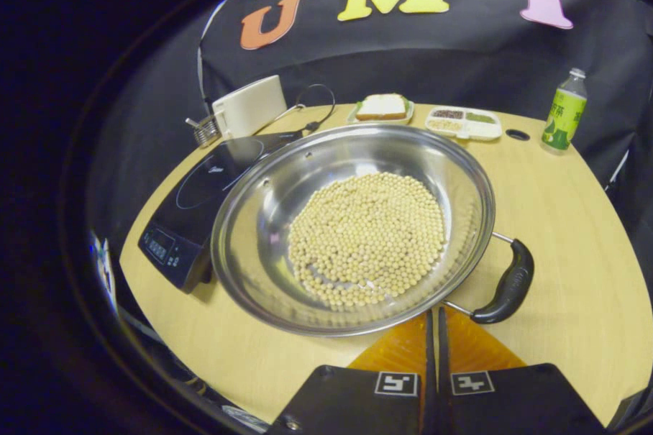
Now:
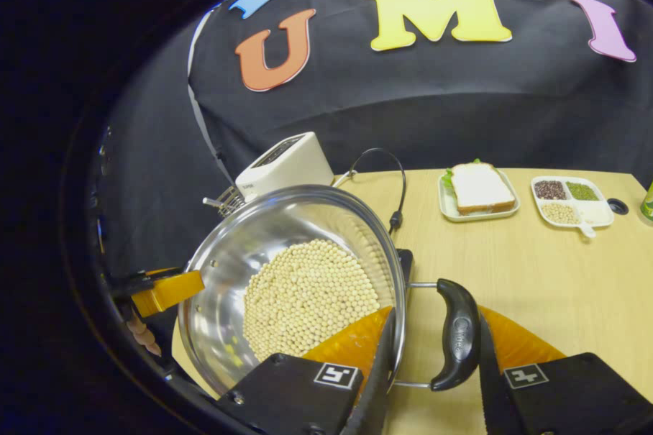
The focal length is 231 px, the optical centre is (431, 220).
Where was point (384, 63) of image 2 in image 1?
[345, 29]
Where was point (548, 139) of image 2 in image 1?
[474, 88]
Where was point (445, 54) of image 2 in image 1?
[393, 22]
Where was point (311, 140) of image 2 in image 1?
[272, 80]
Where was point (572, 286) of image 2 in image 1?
hidden
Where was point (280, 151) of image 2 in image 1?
[245, 87]
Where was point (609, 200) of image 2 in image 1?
[510, 130]
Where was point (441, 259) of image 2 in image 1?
hidden
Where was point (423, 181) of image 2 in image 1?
[348, 110]
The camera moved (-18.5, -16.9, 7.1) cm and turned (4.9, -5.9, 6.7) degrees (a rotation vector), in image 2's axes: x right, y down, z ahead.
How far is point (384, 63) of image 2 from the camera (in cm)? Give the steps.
In image 1: (345, 29)
Lens distortion: too large to triangulate
Depth by eye ≈ 44.5 cm
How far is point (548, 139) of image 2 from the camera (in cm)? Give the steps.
In image 1: (474, 88)
Lens distortion: too large to triangulate
Depth by eye ≈ 55.2 cm
